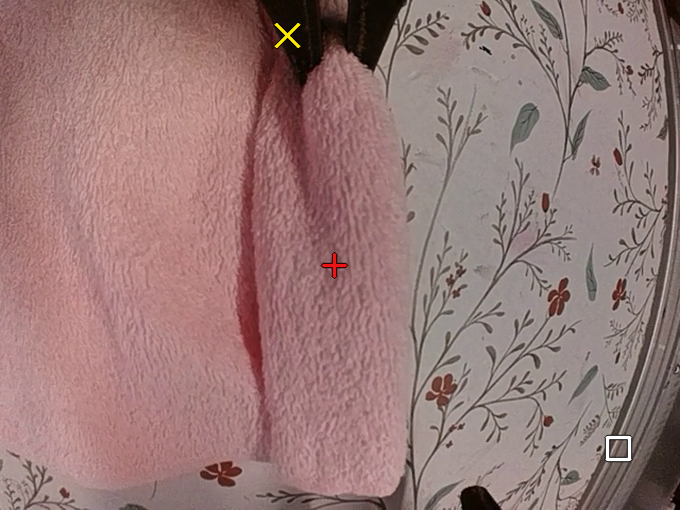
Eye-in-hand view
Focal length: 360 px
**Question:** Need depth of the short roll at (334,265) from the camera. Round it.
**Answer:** 8 centimetres or so.

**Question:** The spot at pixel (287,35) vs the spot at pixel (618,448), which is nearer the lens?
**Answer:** The spot at pixel (287,35) is nearer.

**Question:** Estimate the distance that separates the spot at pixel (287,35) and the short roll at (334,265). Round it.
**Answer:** ~5 centimetres

